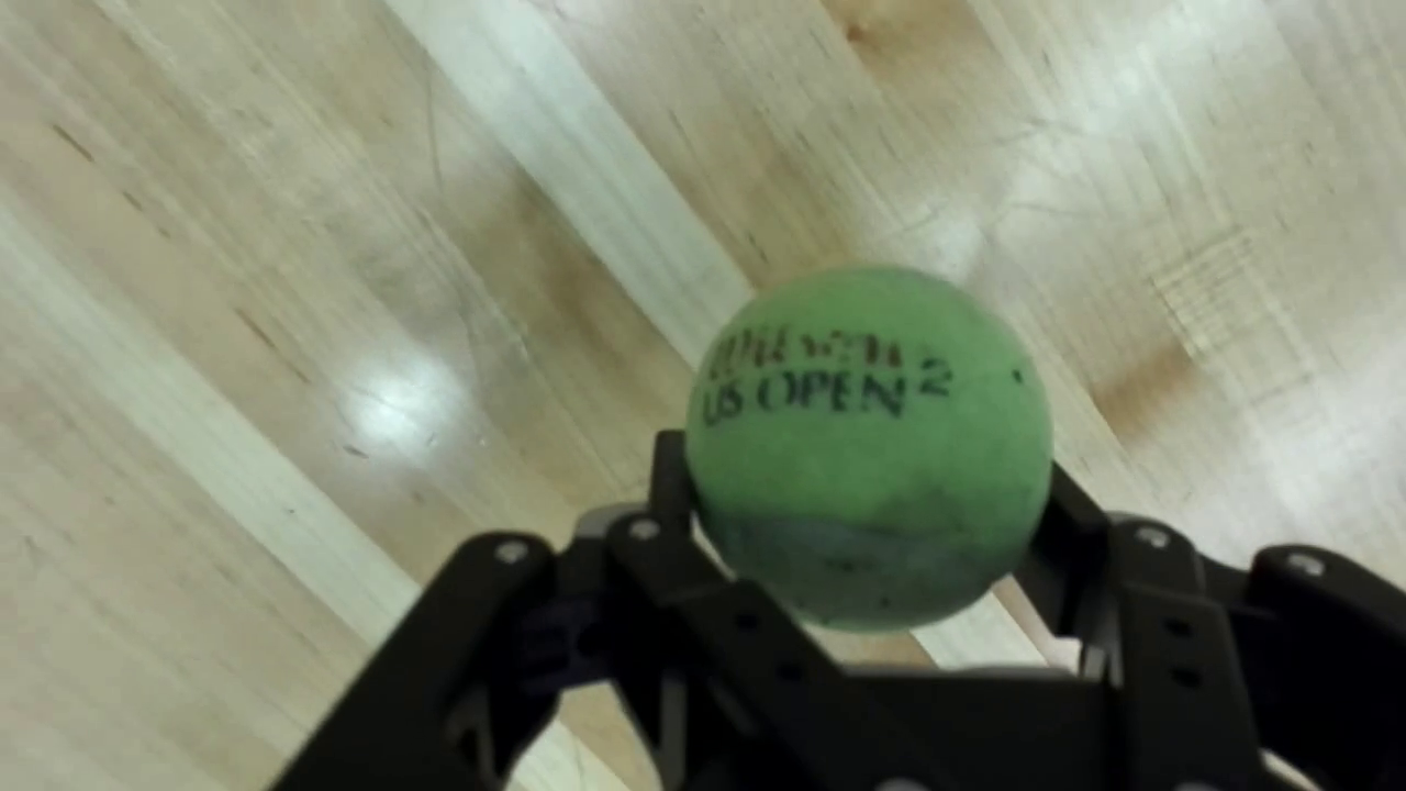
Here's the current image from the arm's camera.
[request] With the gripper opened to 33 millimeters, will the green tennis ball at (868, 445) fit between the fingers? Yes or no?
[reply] no
